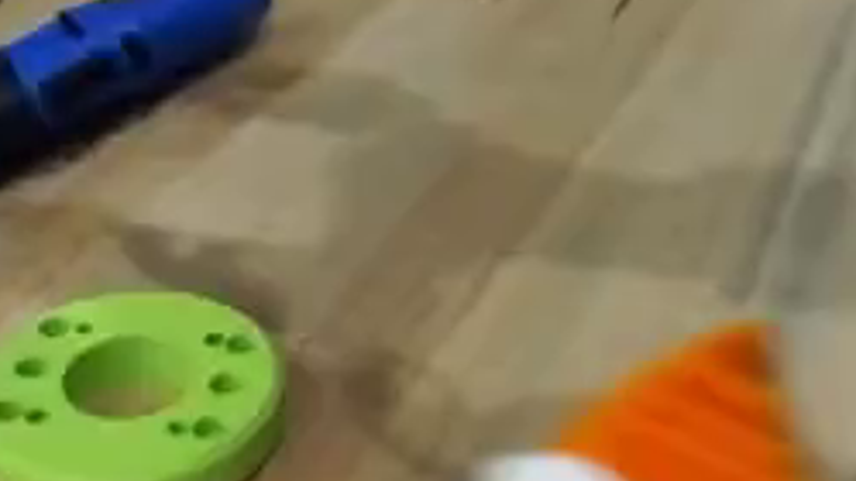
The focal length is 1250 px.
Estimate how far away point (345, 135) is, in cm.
53.2
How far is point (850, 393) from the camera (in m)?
0.435
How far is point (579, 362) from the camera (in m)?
0.432
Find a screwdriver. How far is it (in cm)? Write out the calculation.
Location: (70, 70)
Endpoints: (52, 15), (110, 124)
Span in pixels = √((110 - 52)² + (124 - 15)²) = 123 px
Actual span ≈ 4.7 cm
Depth = focal length × actual span / span in pixels = 1250 × 4.7 / 123 = 47.8 cm
